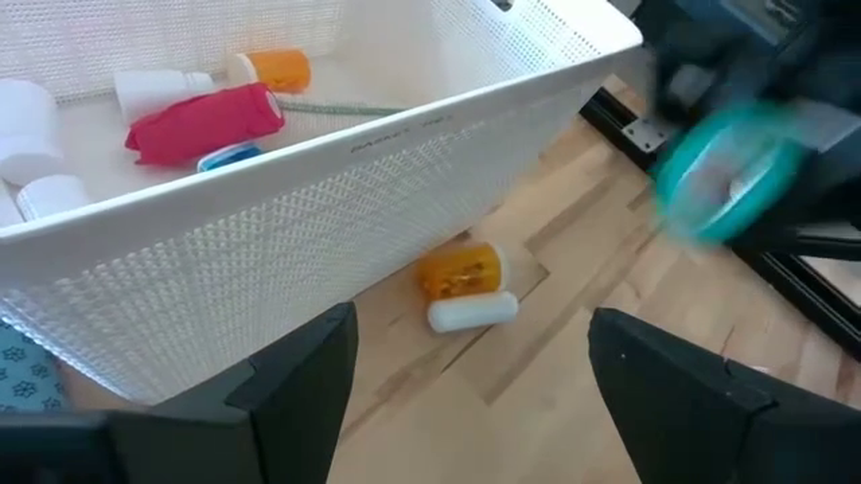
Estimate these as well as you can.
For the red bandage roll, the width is 4 centimeters.
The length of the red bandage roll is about 11 centimeters.
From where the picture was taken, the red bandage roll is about 34 centimeters away.
